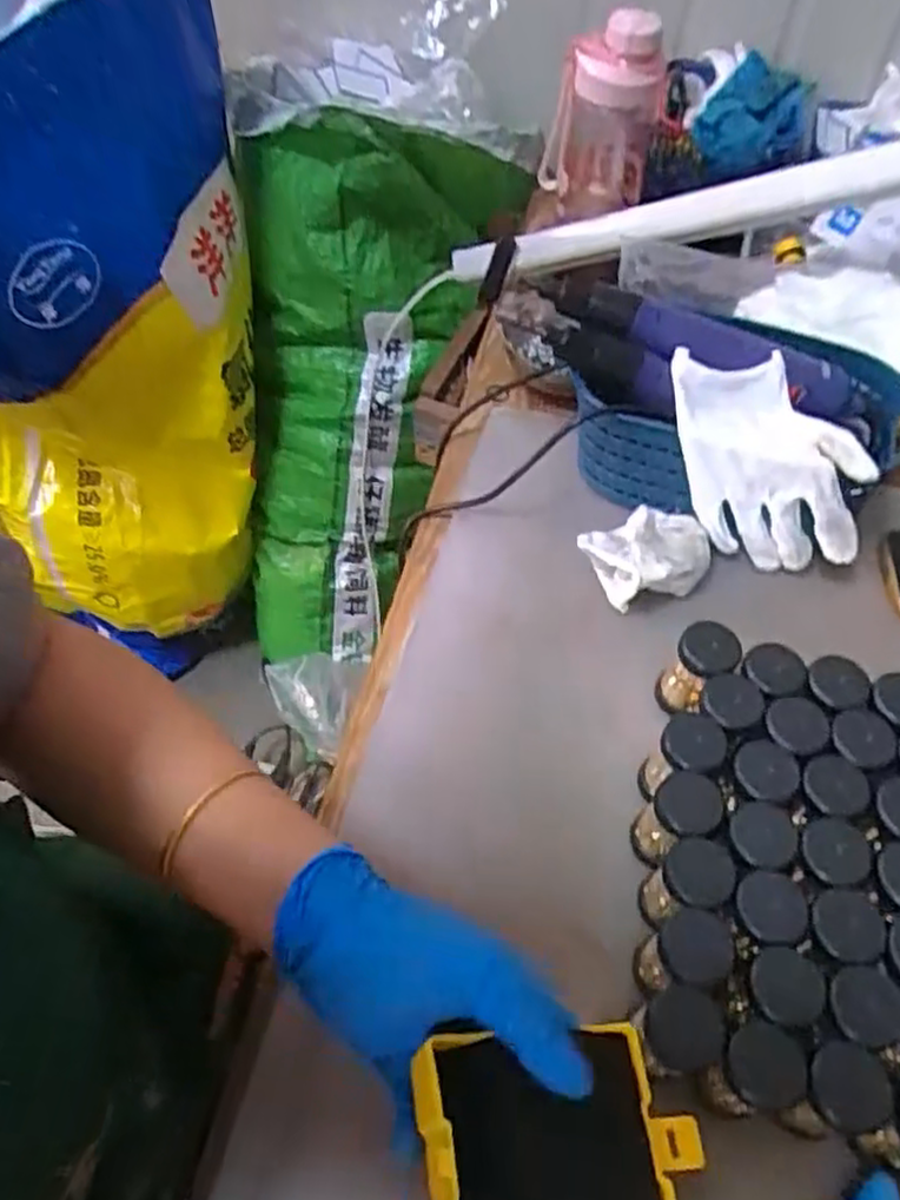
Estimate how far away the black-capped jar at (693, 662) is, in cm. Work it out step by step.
Edge pixels: (732, 631), (658, 705)
True size ≈ 6.3 cm
Apparent size = √((732 − 658)² + (705 − 631)²) = 105 px
Focal length ≈ 830 px
Depth = focal length × true size / apparent size = 830 × 6.3 / 105 = 49.8 cm
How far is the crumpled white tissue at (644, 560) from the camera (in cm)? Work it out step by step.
Edge pixels: (598, 582), (706, 532)
True size ≈ 8.1 cm
Apparent size = √((706 − 598)² + (582 − 532)²) = 119 px
Depth = focal length × true size / apparent size = 830 × 8.1 / 119 = 56.5 cm
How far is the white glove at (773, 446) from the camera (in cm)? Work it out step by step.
Edge pixels: (775, 351), (773, 572)
True size ≈ 14.9 cm
Apparent size = √((775 − 773)² + (572 − 351)²) = 221 px
Depth = focal length × true size / apparent size = 830 × 14.9 / 221 = 56.0 cm
